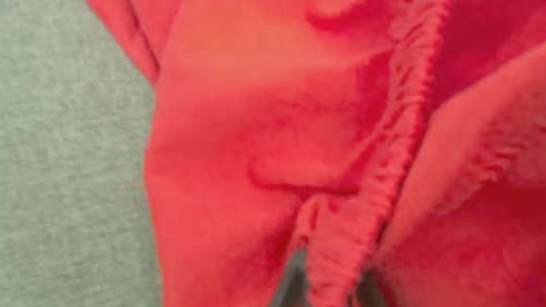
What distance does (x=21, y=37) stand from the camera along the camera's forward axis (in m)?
0.161

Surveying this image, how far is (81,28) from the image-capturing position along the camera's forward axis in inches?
6.55

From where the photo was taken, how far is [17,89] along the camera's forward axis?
15.2 centimetres

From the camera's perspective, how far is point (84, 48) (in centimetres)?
16.3

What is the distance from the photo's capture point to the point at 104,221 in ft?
0.452

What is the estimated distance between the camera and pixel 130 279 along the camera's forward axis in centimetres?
13.1
